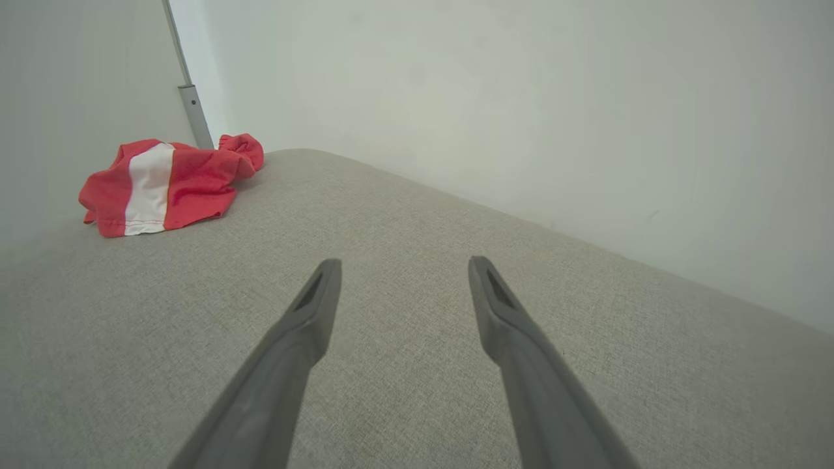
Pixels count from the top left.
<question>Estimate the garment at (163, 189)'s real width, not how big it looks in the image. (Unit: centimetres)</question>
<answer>9.6 cm or so.</answer>
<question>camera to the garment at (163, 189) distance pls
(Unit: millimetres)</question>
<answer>The garment at (163, 189) sits about 349 mm away.</answer>
